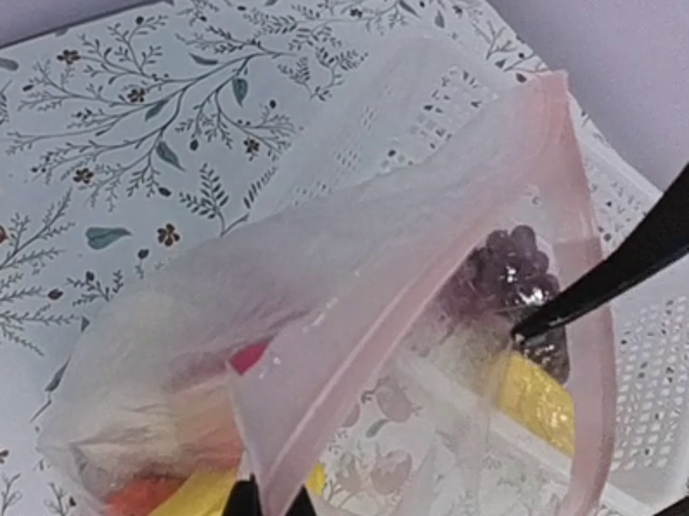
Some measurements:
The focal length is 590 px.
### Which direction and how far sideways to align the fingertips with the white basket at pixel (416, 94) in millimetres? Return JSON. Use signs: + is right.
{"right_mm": 122}

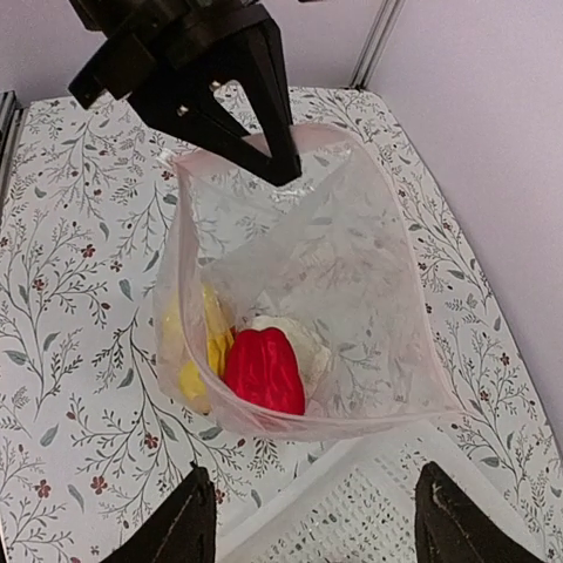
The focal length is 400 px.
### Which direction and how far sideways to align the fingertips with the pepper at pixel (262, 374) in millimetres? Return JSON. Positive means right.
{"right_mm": -38}

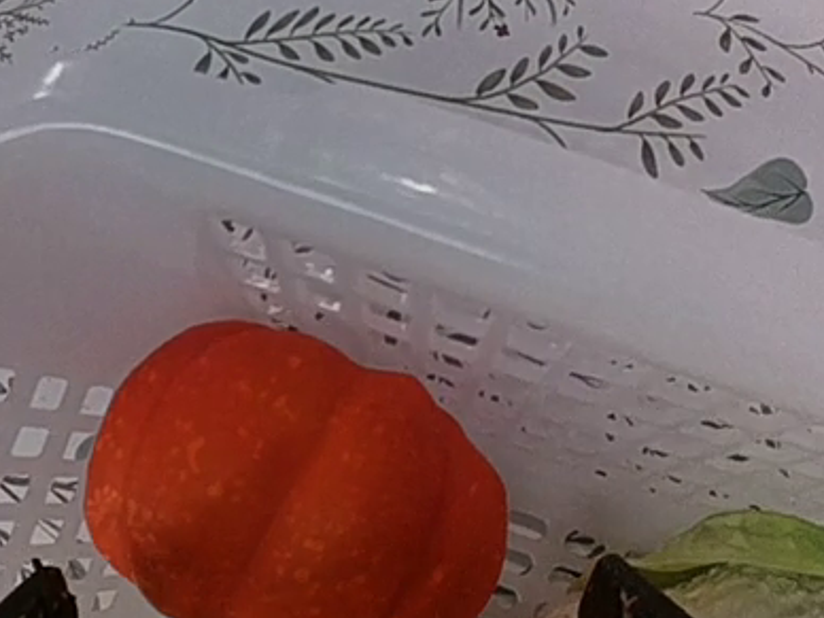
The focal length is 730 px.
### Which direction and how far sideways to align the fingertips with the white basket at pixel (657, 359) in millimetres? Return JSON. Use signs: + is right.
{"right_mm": 39}

